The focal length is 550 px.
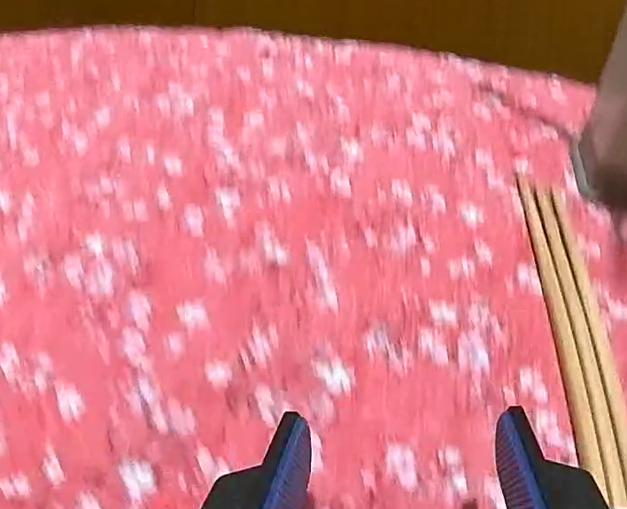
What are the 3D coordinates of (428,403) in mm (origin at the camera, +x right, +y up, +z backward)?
(38, -50, -175)

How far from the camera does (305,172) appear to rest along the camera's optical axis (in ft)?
0.855

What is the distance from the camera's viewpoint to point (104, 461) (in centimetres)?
15.7

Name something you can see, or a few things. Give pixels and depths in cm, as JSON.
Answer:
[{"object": "table", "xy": [52, 260], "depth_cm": 21.6}]

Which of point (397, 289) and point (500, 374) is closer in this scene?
point (500, 374)

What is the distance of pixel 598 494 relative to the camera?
0.079 meters

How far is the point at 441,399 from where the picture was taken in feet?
0.576

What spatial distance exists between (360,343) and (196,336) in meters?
0.059

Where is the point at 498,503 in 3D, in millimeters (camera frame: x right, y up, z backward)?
(55, -77, -149)

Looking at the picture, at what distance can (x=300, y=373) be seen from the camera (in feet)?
0.600

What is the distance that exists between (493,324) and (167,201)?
0.151 metres

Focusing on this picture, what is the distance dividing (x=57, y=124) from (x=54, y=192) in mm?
67

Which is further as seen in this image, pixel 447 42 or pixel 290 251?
pixel 447 42

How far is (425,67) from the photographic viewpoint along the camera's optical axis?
34.4cm

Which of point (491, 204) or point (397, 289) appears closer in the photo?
point (397, 289)

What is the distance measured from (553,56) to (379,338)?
1.367 m

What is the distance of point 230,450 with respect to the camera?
0.530 feet

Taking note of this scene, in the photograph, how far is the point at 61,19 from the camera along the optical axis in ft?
4.451
